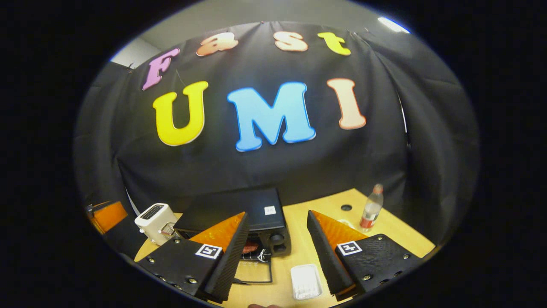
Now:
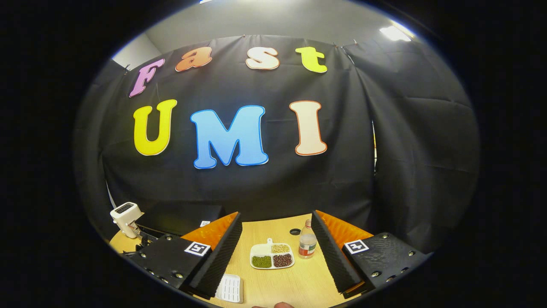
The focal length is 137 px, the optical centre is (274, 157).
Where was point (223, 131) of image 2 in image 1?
[267, 109]
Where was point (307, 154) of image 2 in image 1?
[350, 127]
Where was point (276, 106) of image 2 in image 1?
[314, 83]
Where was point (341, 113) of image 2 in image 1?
[371, 91]
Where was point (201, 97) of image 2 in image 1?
[234, 77]
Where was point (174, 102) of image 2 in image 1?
[204, 83]
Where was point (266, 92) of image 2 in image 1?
[302, 70]
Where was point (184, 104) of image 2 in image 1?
[216, 85]
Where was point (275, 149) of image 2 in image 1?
[320, 124]
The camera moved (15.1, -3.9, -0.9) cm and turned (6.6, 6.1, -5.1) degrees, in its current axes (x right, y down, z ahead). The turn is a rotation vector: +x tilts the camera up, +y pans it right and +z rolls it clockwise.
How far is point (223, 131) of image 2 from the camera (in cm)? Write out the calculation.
Match in image 1: (267, 109)
Lens distortion: too large to triangulate
Depth: about 55.8 cm
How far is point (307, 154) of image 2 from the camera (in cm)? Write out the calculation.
Match in image 1: (350, 127)
Lens distortion: too large to triangulate
Depth: about 62.3 cm
